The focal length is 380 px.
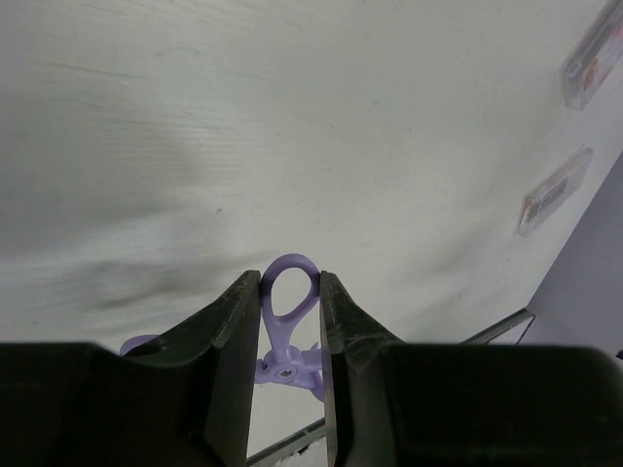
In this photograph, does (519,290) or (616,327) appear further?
(616,327)

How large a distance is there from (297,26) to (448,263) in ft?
0.95

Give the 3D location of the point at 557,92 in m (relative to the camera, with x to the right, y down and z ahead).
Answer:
(0.226, -0.129, 0.337)

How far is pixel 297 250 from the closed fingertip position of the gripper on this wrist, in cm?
8.2

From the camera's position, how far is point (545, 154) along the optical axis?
0.39 metres

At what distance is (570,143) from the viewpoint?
1.383 feet

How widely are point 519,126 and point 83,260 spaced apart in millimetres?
341

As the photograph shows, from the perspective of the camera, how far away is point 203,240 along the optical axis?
0.608ft

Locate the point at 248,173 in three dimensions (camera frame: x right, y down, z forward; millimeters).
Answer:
(-26, -30, 181)

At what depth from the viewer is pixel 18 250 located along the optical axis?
5.40 inches

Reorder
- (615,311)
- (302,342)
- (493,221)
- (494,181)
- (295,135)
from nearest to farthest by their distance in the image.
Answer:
(295,135) < (302,342) < (494,181) < (493,221) < (615,311)

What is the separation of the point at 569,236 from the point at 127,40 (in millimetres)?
786

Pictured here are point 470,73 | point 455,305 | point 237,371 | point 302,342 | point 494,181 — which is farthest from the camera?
point 455,305

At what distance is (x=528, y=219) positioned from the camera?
1.509ft

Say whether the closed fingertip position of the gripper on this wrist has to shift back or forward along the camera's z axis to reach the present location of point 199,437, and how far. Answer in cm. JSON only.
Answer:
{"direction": "back", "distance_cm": 8.2}

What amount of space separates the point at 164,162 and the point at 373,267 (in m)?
0.18

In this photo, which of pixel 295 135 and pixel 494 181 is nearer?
pixel 295 135

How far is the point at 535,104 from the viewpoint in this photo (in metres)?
0.32

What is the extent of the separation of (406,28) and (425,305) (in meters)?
0.28

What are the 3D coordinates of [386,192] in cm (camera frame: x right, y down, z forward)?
(5.5, -3.0, 25.6)

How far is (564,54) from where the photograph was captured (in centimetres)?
31.0

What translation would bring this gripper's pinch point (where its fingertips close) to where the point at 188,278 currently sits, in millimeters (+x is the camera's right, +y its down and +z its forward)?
(-53, 4, 42)

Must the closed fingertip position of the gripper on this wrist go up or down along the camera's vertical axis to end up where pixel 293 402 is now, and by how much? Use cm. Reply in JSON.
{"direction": "down", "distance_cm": 12.6}

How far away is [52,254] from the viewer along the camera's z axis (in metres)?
0.14

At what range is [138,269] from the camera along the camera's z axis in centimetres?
17.1

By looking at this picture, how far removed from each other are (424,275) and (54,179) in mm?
310

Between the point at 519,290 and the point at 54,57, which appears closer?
the point at 54,57
